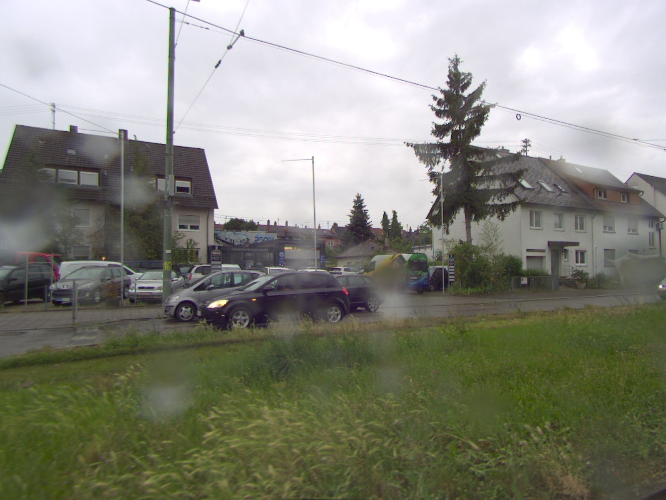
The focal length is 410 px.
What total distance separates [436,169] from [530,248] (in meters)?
10.7

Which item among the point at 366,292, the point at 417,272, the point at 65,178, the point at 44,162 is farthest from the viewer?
the point at 65,178

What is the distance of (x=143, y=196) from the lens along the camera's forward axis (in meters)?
31.5

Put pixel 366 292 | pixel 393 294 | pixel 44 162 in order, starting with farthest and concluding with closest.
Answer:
pixel 44 162 → pixel 393 294 → pixel 366 292

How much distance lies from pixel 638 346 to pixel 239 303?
7910mm

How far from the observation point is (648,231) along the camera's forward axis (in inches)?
1633

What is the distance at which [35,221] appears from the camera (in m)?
26.4

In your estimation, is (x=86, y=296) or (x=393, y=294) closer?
(x=86, y=296)

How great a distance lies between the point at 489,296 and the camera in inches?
888

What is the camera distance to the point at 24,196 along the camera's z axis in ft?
85.3

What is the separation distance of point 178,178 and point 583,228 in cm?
3580

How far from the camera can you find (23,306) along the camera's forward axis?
1442 centimetres

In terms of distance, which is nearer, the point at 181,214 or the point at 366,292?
the point at 366,292

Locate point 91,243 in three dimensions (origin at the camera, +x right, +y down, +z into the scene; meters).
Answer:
(-18.05, -0.49, 30.14)

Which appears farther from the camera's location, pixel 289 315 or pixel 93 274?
pixel 93 274

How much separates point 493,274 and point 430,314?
674 inches

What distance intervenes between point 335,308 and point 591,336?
20.6 feet

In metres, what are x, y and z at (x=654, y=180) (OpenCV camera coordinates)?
(39.00, -8.12, 50.79)

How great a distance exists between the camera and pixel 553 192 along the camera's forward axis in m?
34.8

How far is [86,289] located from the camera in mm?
16349

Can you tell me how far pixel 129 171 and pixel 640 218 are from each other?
4653 centimetres

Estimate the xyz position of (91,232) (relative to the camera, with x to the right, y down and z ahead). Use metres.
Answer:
(-18.26, -1.25, 30.54)

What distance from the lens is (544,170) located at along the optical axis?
3846 cm
